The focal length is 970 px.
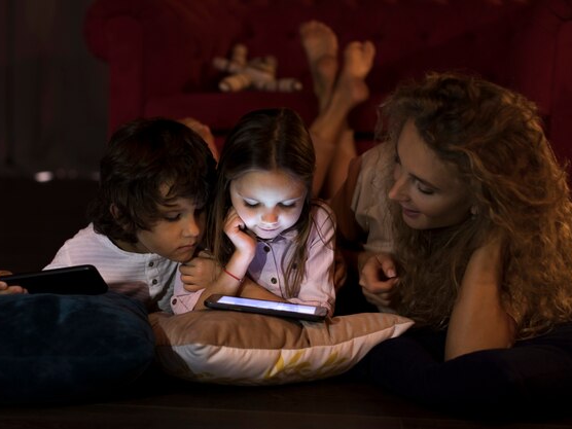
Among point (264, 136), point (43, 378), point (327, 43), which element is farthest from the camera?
point (327, 43)

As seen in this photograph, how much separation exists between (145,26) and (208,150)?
4.61 feet

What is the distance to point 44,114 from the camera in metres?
4.63

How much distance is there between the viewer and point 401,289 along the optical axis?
1.93 meters

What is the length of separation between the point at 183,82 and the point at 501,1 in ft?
3.90

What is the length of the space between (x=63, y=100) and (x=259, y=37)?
1381 mm

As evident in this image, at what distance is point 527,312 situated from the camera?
72.0 inches

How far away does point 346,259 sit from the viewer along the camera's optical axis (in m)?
2.25

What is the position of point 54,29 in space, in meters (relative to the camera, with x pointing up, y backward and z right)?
(0.88, -4.58, -1.10)

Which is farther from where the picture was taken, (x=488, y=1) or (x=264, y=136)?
(x=488, y=1)

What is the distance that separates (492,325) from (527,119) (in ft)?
1.23

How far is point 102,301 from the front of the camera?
1.67m

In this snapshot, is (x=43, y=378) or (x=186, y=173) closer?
(x=43, y=378)

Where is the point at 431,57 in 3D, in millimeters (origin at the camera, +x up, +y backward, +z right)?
(572, -3521, 529)

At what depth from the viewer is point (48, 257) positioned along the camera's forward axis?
108 inches

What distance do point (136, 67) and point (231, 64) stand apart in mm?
435

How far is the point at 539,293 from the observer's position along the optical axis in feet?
5.94

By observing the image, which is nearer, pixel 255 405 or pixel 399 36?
pixel 255 405

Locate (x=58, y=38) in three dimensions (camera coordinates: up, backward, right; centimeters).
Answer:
(84, -460, -109)

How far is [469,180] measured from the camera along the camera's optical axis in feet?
5.63

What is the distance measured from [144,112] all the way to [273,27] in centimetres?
74

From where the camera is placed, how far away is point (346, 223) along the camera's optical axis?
2265mm

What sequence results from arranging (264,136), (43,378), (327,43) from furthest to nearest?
(327,43) → (264,136) → (43,378)
